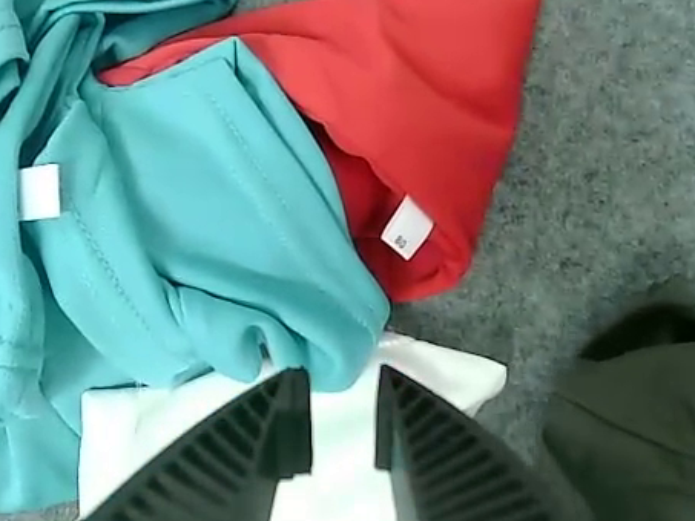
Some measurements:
Determine whether the red shirt seen at (431, 77) is located at a distance greater than 30 cm from the camera.
[A] No [B] Yes
Answer:
A
Tell me how far it is between the red shirt seen at (431, 77) and the point at (229, 279).
[A] 3 cm [B] 7 cm
Answer:
B
Compare the teal shirt seen at (172, 213) with the point at (605, 242): which one is closer to the camera?
[A] the teal shirt seen at (172, 213) [B] the point at (605, 242)
Answer:
A
Figure out whether the point at (503, 348) or the point at (26, 52) is nearer the camera.
[A] the point at (26, 52) [B] the point at (503, 348)
Answer:
A
Which lies at a shorter distance from the camera: the point at (91, 242) or the point at (451, 249)?
[A] the point at (451, 249) [B] the point at (91, 242)
Answer:
B
Measure how far the point at (91, 242) and the teal shirt seen at (172, 213) are from each other. Roughly is fine.
Answer:
2 cm.
What depth would a depth sensor at the camera report for the point at (126, 143)?
[A] 73 cm [B] 16 cm [C] 35 cm
Answer:
B
How far does the point at (229, 279) lie from the point of view of this shot?
[A] 24 cm [B] 12 cm [C] 17 cm
Answer:
C
